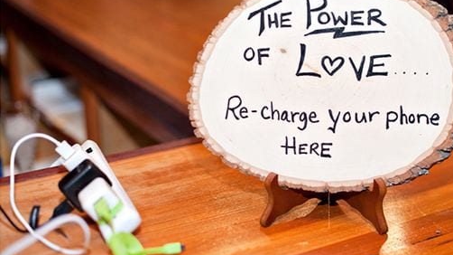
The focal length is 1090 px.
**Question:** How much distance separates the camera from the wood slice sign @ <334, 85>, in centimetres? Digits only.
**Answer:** 100.3

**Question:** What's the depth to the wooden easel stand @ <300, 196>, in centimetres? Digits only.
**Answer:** 103.8

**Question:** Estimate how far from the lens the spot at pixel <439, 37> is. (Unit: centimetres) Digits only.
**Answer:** 99.4

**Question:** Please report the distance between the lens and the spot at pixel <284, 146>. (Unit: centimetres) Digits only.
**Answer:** 100.7

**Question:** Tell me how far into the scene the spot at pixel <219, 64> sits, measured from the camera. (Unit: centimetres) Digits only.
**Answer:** 101.7

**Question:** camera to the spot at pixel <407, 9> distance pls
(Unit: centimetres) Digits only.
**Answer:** 99.7

